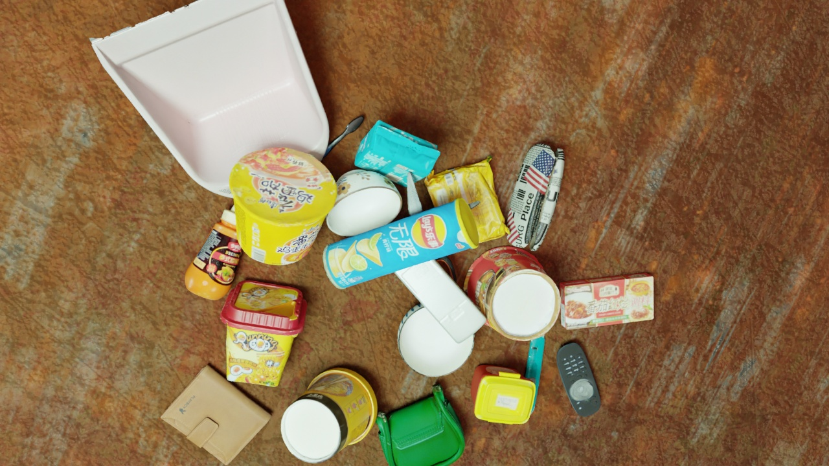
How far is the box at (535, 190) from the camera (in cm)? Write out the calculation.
Edge pixels: (549, 145), (518, 247)
True span ~ 16.3 cm
Apparent span = sqrt((549 - 518)**2 + (247 - 145)**2) = 107 px
Focal length ~ 590 px
Distance = focal length * true span / apparent span = 590 * 16.3 / 107 = 89.9 cm
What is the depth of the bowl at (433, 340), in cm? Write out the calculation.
Edge pixels: (399, 325), (464, 362)
True span ~ 11.7 cm
Apparent span = sqrt((464 - 399)**2 + (362 - 325)**2) = 75 px
Distance = focal length * true span / apparent span = 590 * 11.7 / 75 = 92.0 cm
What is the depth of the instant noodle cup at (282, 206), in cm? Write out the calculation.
Edge pixels: (282, 147), (282, 265)
True span ~ 16.0 cm
Apparent span = 265 - 147 = 118 px
Distance = focal length * true span / apparent span = 590 * 16.0 / 118 = 80.0 cm
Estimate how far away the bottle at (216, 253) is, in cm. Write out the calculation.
Edge pixels: (234, 210), (186, 288)
True span ~ 13.3 cm
Apparent span = sqrt((234 - 186)**2 + (288 - 210)**2) = 92 px
Distance = focal length * true span / apparent span = 590 * 13.3 / 92 = 85.3 cm
